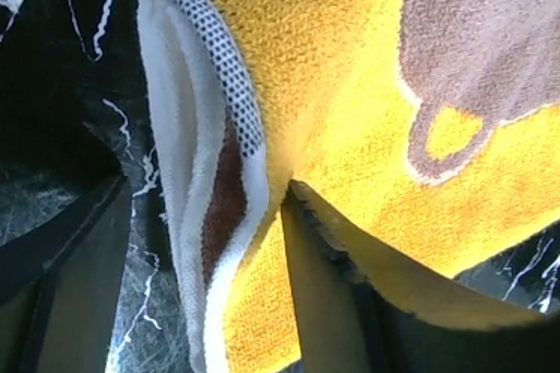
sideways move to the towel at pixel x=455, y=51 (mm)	right 65
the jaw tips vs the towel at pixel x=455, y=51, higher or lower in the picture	lower
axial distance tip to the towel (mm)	29
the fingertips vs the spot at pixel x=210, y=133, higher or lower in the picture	lower
